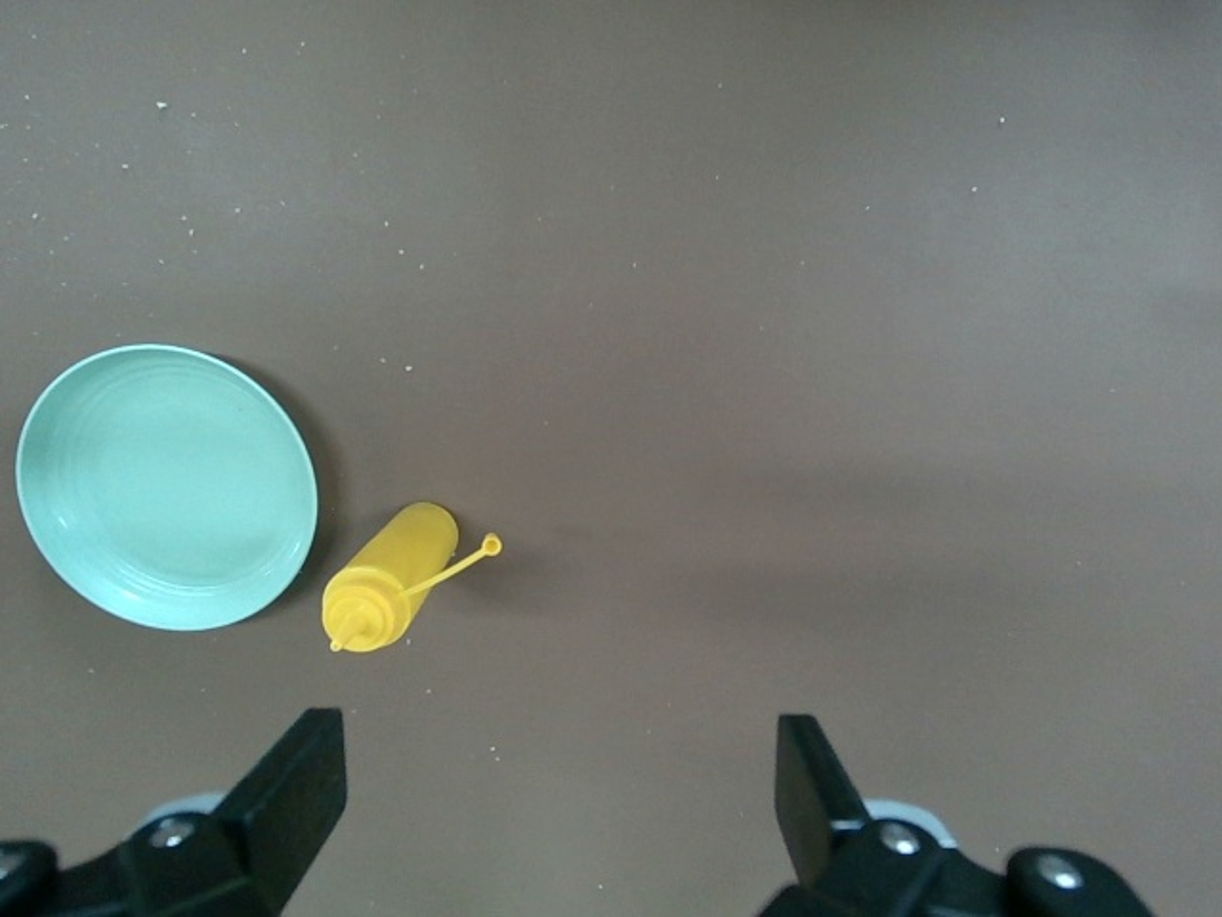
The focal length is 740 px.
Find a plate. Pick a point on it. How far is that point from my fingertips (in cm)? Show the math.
Where the fingertips would meet: pixel (568, 731), depth ≈ 16.4 cm
Plate: pixel (167, 491), depth ≈ 51.4 cm
Ahead = object depth − fingertip depth = 51.4 − 16.4 = 35.0 cm
Right of the fingertips ≈ -30.4 cm
Down from the fingertips ≈ -3.9 cm
Distance = √(ahead² + right² + down²) = √(35.0² + (-30.4)² + (-3.9)²) = 46.5 cm
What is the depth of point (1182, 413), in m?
0.510
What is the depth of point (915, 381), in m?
0.504
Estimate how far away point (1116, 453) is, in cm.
51.6
